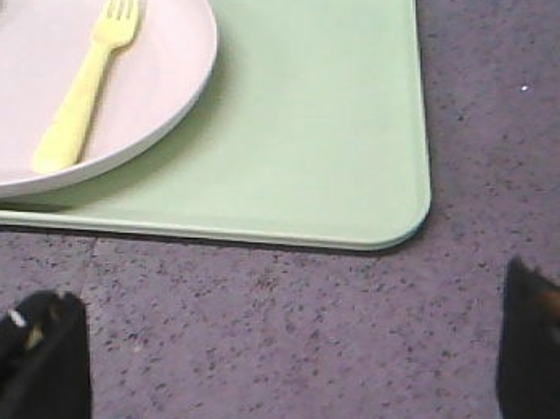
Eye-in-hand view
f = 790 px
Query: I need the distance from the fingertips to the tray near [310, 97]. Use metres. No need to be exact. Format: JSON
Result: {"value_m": 0.35}
